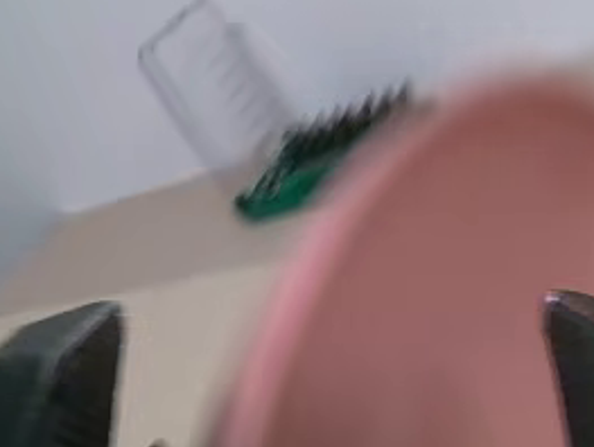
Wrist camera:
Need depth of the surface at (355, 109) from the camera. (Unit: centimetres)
The depth is 73.6 cm.
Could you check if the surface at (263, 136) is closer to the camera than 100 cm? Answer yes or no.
Yes
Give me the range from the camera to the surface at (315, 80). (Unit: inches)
About 29.8 in from the camera.
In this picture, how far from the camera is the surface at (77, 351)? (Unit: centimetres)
Around 8.1 cm.
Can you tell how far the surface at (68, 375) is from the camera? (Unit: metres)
Estimated at 0.076 m.
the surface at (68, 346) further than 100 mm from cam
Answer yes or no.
No
